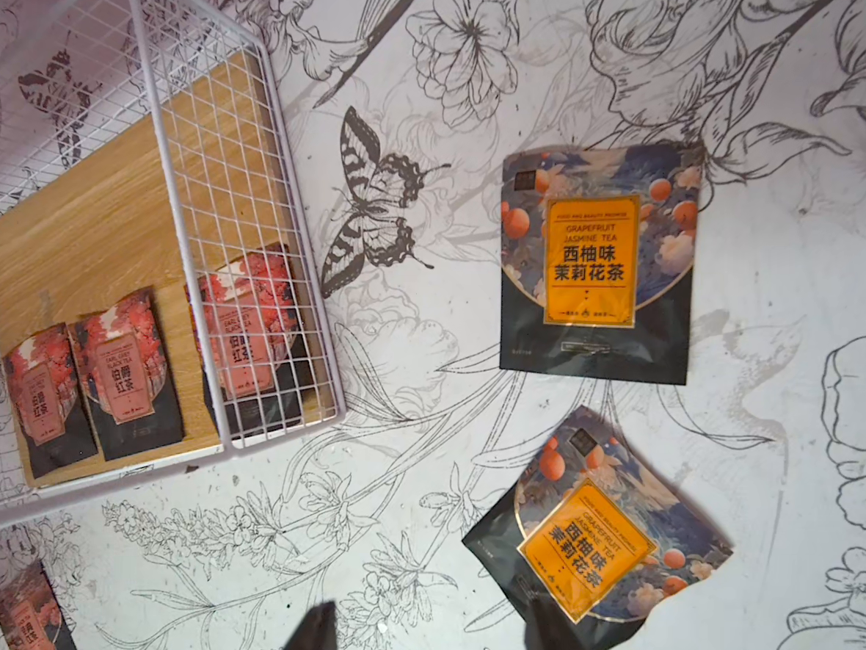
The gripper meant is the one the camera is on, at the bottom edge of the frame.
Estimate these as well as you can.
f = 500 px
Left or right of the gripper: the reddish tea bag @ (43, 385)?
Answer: left
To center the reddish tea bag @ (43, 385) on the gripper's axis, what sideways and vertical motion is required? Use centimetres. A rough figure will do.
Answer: 28 centimetres to the left, then 9 centimetres down
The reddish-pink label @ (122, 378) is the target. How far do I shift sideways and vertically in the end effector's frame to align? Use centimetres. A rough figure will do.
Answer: 20 centimetres to the left, then 7 centimetres down
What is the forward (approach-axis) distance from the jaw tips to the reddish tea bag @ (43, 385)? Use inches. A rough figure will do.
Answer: 9 inches
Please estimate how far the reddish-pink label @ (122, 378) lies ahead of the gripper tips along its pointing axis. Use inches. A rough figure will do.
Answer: 8 inches
